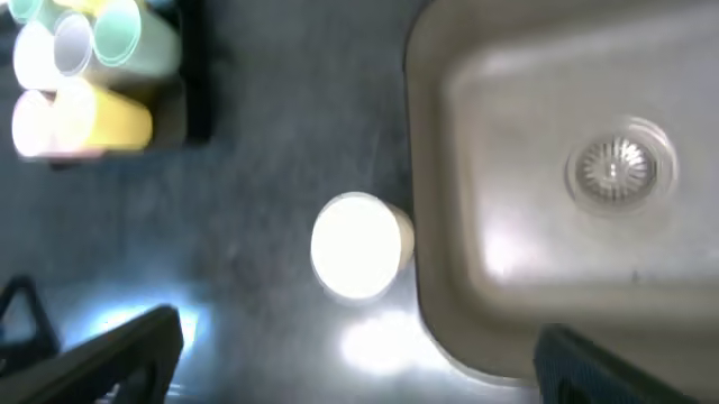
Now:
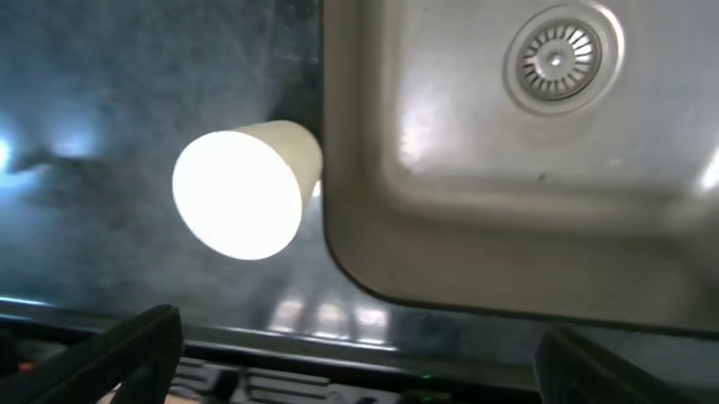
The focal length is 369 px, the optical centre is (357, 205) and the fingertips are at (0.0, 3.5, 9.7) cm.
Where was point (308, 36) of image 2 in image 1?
[400, 152]
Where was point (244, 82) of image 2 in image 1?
[357, 187]
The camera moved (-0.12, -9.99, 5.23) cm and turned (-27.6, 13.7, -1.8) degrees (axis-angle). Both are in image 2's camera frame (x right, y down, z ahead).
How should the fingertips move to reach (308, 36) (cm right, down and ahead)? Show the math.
In image 1: (400, 152)
Lens distortion: small
Without the rotation = (400, 152) rotated by (27.6, -13.7, 1.8) degrees = (314, -61)
Disparity in y = -61 − 36 = -97 px
Pixels from centre = -61 − 205 = -266 px
Depth = (focal length × move down − pixels from centre × move ahead) ÷ disparity = (369 × (-9.99) − (-266) × 5.23) ÷ (-97) = (-3686.31 − (-1391.18)) ÷ (-97) = -2295.13 ÷ (-97) = 23.7 cm
Right of the camera ≈ -3.2 cm
Down from the camera ≈ -11.0 cm
Offset = (right, down, depth) − fingertips = (-3.2, -11.0, 23.7) − (0.0, 3.5, 9.7) = (-3.2, -14.5, 14.0) cm
Between the fingers? no
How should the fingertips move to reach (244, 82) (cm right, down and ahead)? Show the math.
In image 1: (357, 187)
Lens distortion: small
Without the rotation = (357, 187) rotated by (27.6, -13.7, 1.8) degrees = (262, -18)
Disparity in y = -18 − 82 = -100 px
Pixels from centre = -18 − 205 = -223 px
Depth = (focal length × move down − pixels from centre × move ahead) ÷ disparity = (369 × (-9.99) − (-223) × 5.23) ÷ (-100) = (-3686.31 − (-1166.29)) ÷ (-100) = -2520.02 ÷ (-100) = 25.2 cm
Right of the camera = (x − centre x) × depth ÷ focal length = (244 − 357) × 25.2 ÷ 369 = -7.7 cm
Down from the camera = (y − centre y) × depth ÷ focal length = (82 − 205) × 25.2 ÷ 369 = -8.4 cm
Offset = (right, down, depth) − fingertips = (-7.7, -8.4, 25.2) − (0.0, 3.5, 9.7) = (-7.7, -11.9, 15.5) cm
Between the fingers? no
